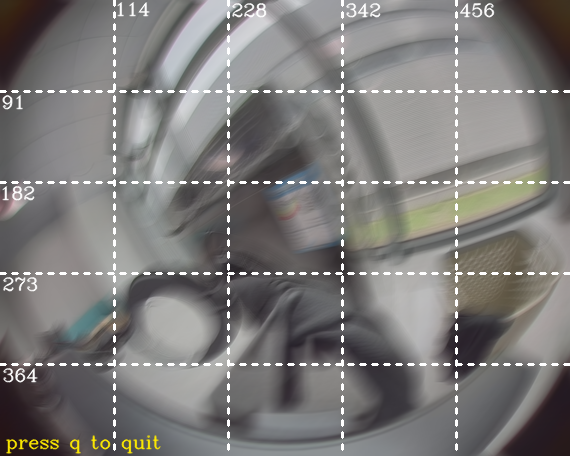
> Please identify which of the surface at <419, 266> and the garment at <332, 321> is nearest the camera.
The garment at <332, 321>
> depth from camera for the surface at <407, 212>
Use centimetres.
77.4 centimeters
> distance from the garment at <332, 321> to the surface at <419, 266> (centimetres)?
96.7 centimeters
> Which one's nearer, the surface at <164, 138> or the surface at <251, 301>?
The surface at <251, 301>
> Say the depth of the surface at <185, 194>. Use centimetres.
30.0 centimeters
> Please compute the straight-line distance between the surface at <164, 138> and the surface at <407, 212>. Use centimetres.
216.0 centimeters
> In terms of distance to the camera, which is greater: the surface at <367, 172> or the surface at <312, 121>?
The surface at <367, 172>
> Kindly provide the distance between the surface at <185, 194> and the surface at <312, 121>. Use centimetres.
29.1 centimeters
